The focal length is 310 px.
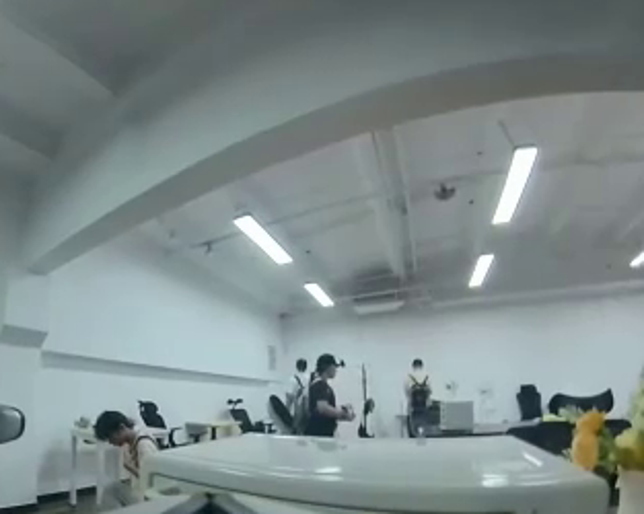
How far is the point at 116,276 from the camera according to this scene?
2940mm

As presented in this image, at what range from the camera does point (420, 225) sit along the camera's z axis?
194.29 inches

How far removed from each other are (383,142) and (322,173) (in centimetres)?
73.0

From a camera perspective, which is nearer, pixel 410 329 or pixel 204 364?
pixel 204 364

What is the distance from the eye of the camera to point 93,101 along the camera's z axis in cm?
203.7

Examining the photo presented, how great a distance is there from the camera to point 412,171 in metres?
3.984

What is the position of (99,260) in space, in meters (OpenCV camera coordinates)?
(-2.334, -0.083, 2.791)

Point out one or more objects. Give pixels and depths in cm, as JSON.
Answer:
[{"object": "oven", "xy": [379, 473], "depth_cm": 22.3}]

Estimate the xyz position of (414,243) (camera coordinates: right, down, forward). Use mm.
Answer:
(1513, -241, 5376)

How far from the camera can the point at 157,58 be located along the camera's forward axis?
195.8 centimetres

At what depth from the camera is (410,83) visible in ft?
4.041

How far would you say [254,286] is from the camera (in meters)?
5.459

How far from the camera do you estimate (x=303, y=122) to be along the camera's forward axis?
52.72 inches

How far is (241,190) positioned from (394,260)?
3.127 meters

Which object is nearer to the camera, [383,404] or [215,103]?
[215,103]

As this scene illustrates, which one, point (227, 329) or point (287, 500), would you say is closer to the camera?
point (287, 500)

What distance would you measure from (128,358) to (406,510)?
3498 millimetres

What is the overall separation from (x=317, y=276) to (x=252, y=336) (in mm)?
1646
